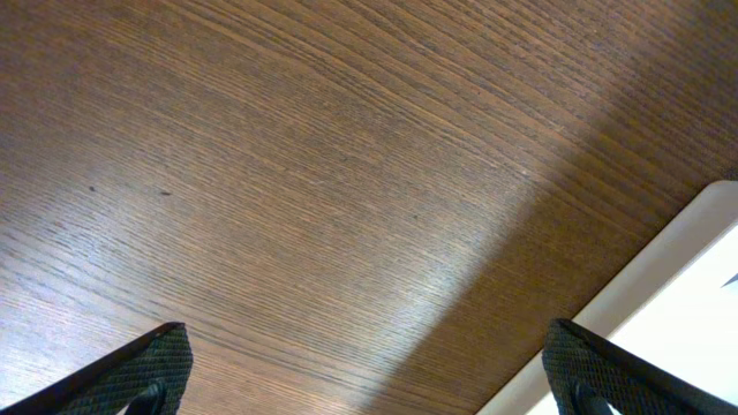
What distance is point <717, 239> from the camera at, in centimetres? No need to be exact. 14 cm.
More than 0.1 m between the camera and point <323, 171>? Yes.
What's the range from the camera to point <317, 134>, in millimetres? 170 mm.
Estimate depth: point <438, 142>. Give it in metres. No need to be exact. 0.17 m.
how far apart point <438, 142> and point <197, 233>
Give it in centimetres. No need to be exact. 13 cm.
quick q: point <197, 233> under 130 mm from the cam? No.
